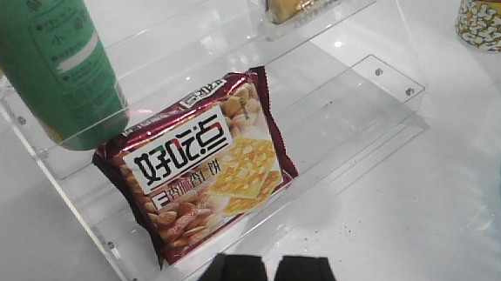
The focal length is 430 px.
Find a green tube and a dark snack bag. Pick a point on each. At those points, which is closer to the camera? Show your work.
Green tube: pixel (48, 48), depth ~ 26.0 cm
Dark snack bag: pixel (203, 164), depth ~ 33.2 cm
Depths: 26.0 < 33.2
Answer: green tube
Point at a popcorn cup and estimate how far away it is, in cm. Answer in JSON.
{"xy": [497, 25], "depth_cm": 49.3}
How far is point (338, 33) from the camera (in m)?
0.568
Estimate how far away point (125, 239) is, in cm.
39.9
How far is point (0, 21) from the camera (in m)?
0.240
